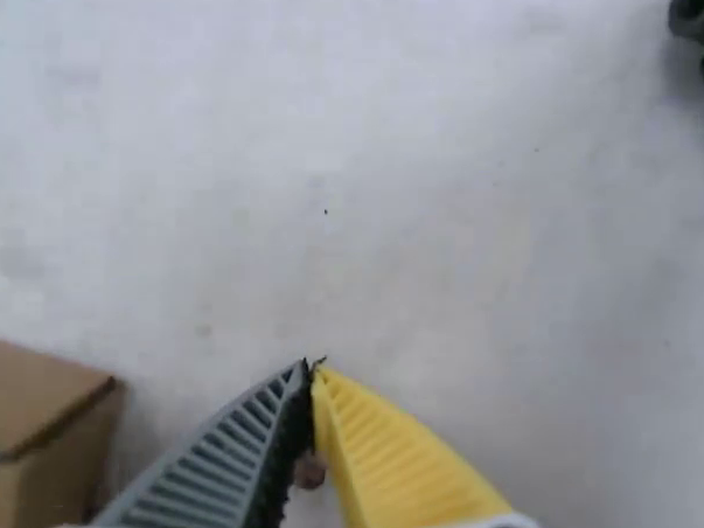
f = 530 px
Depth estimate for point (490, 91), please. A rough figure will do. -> 128 millimetres
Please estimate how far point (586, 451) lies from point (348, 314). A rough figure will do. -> 89 millimetres
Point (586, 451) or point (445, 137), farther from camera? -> point (586, 451)
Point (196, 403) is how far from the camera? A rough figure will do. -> 165 millimetres
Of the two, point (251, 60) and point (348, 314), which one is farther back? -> point (348, 314)
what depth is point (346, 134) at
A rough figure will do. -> 133 millimetres
